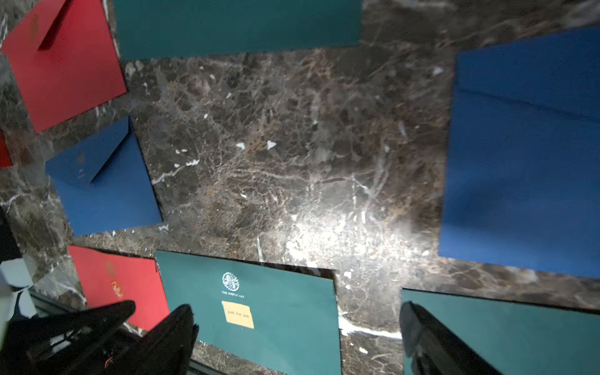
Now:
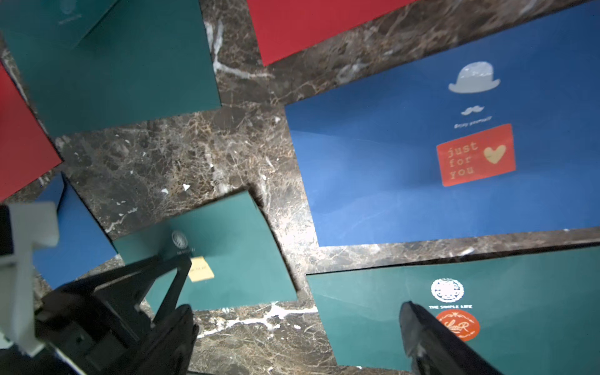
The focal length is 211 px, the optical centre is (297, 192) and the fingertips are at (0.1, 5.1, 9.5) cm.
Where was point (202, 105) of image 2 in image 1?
[330, 39]
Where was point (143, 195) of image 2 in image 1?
[211, 146]
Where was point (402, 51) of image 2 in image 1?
out of view
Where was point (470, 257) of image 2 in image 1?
out of view
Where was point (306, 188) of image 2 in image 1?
[446, 173]
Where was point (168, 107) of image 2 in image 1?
[280, 37]
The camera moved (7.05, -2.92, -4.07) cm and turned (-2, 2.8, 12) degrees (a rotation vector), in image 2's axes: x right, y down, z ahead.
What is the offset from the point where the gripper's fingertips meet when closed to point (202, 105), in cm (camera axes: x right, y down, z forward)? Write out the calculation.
Match in image 1: (330, 39)
Lens distortion: small
With the camera's turn undone = (330, 39) rotated by (2, -2.8, -12) degrees = (286, 25)
Shift in x = 286 - 202 = 84 px
Pixels from centre = 286 - 297 = -11 px
Depth = (focal length * move right - pixels from centre * move ahead) / shift = (211 * 7.05 - (-11) * (-4.07)) / 84 = (1487.55 - 44.77) / 84 = 1442.78 / 84 = 17.2 cm
Right of the camera: about -7.7 cm
Down from the camera: about -6.7 cm
From the fingertips = (right, down, depth) - fingertips = (-7.7, -6.7, 17.2) - (0.1, 5.1, 9.5) = (-7.8, -11.8, 7.7) cm
Between the fingers? no
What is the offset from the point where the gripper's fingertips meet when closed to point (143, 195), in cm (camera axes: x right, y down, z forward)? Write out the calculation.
Match in image 1: (211, 146)
Lens distortion: small
With the camera's turn undone = (211, 146) rotated by (2, -2.8, -12) degrees = (189, 158)
Shift in x = 189 - 143 = 46 px
Pixels from centre = 189 - 297 = -108 px
Depth = (focal length * move right - pixels from centre * move ahead) / shift = (211 * 7.05 - (-108) * (-4.07)) / 46 = (1487.55 - 439.56) / 46 = 1047.99 / 46 = 22.8 cm
Right of the camera = (x - centre x) * depth / focal length = (143 - 297) * 22.8 / 211 = -16.6 cm
Down from the camera = (y - centre y) * depth / focal length = (195 - 192) * 22.8 / 211 = 0.3 cm
From the fingertips = (right, down, depth) - fingertips = (-16.6, 0.3, 22.8) - (0.1, 5.1, 9.5) = (-16.7, -4.8, 13.3) cm
Between the fingers? no
